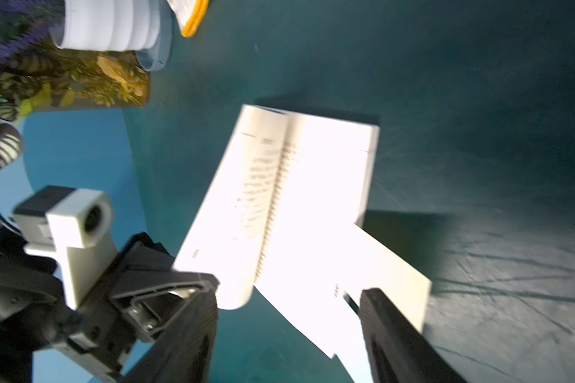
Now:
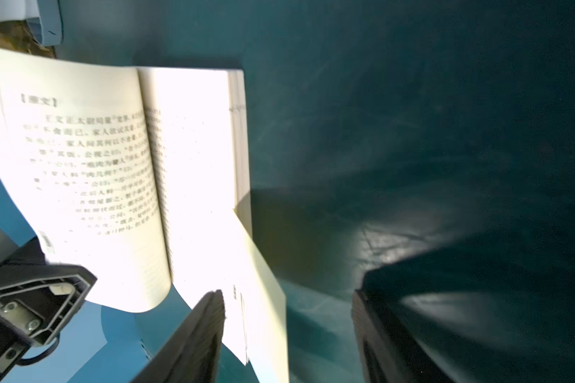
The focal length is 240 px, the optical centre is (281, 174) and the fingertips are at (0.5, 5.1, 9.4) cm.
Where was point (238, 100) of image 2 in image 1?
[373, 146]
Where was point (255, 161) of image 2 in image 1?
[372, 189]
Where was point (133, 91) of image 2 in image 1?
[282, 129]
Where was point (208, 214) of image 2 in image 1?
[326, 226]
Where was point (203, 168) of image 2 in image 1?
[326, 188]
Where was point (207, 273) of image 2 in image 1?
[304, 274]
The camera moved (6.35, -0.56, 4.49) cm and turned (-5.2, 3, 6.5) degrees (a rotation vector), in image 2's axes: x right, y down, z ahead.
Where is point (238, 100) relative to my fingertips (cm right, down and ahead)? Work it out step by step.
In image 1: (373, 146)
Lens distortion: small
Without the rotation = (373, 146) rotated by (5.2, -3, -6.5) degrees = (355, 115)
Disparity in x = 355 - 238 = 117 px
Pixels from centre = 355 - 281 = 74 px
Depth = (focal length * move right - pixels from centre * move ahead) / disparity = (240 * 6.35 - 74 * 4.49) / 117 = (1524 - 332.26) / 117 = 1191.74 / 117 = 10.2 cm
Right of the camera: about -1.9 cm
Down from the camera: about -3.0 cm
Offset = (right, down, depth) - fingertips = (-1.9, -3.0, 10.2) - (0.5, 5.1, 9.4) = (-2.4, -8.1, 0.8) cm
Between the fingers? no
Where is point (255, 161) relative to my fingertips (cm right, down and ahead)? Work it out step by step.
In image 1: (372, 189)
Lens distortion: small
Without the rotation = (372, 189) rotated by (5.2, -3, -6.5) degrees = (358, 158)
Disparity in x = 358 - 255 = 103 px
Pixels from centre = 358 - 281 = 77 px
Depth = (focal length * move right - pixels from centre * move ahead) / disparity = (240 * 6.35 - 77 * 4.49) / 103 = (1524 - 345.73) / 103 = 1178.27 / 103 = 11.4 cm
Right of the camera = (x - centre x) * depth / focal length = (255 - 281) * 11.4 / 240 = -1.2 cm
Down from the camera = (y - centre y) * depth / focal length = (161 - 174) * 11.4 / 240 = -0.6 cm
Offset = (right, down, depth) - fingertips = (-1.2, -0.6, 11.4) - (0.5, 5.1, 9.4) = (-1.7, -5.7, 2.0) cm
Between the fingers? no
